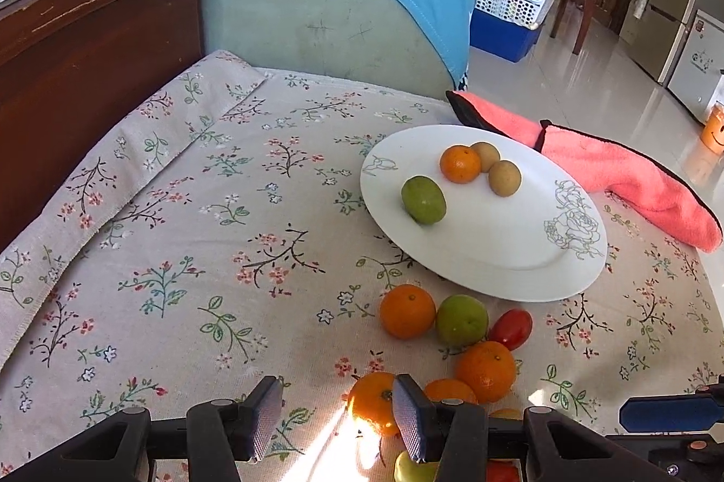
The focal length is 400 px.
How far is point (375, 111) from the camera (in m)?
0.404
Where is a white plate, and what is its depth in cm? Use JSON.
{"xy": [535, 245], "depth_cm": 27.6}
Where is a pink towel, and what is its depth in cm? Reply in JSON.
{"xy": [598, 164], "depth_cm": 31.8}
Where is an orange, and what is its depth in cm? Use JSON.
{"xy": [409, 310], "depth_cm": 21.2}
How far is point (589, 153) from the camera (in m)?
0.333
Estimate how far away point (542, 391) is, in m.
0.209
